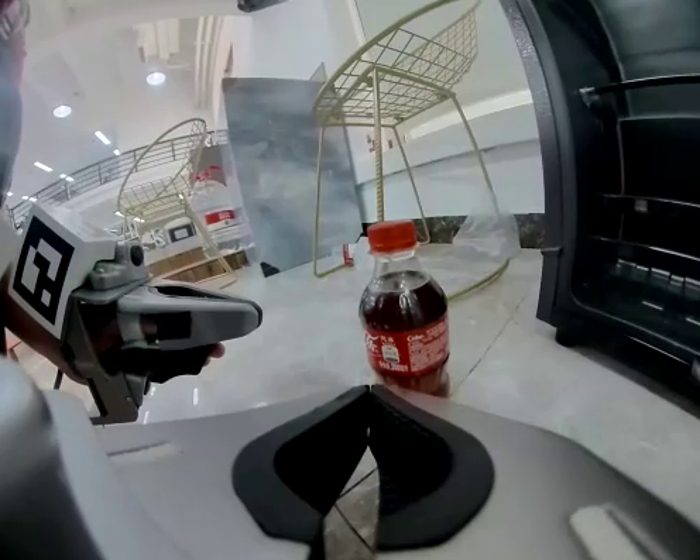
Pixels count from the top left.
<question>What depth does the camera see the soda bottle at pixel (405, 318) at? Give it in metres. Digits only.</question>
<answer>0.112</answer>
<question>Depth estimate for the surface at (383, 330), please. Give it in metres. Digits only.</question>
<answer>0.117</answer>
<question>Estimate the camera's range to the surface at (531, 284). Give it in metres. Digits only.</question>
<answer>0.297</answer>
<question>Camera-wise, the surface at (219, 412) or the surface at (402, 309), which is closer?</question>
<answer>surface at (402, 309)</answer>
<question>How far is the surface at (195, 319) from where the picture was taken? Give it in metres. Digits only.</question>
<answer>0.128</answer>
